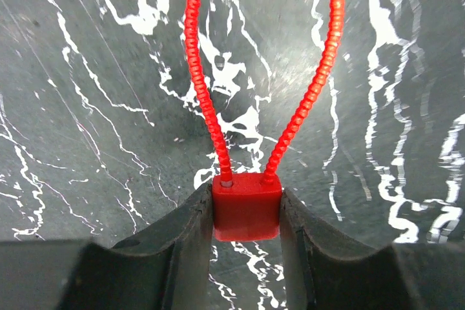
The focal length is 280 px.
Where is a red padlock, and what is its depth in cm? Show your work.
Pixel: (245, 203)
Edge pixels: (247, 173), (247, 241)
Apparent size = 241 − 173 = 68 px
Real size ≈ 3.4 cm
Depth = focal length × real size / apparent size = 280 × 3.4 / 68 = 14.0 cm
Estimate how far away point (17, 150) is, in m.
0.18
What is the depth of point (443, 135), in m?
0.21
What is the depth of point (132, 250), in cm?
6.3
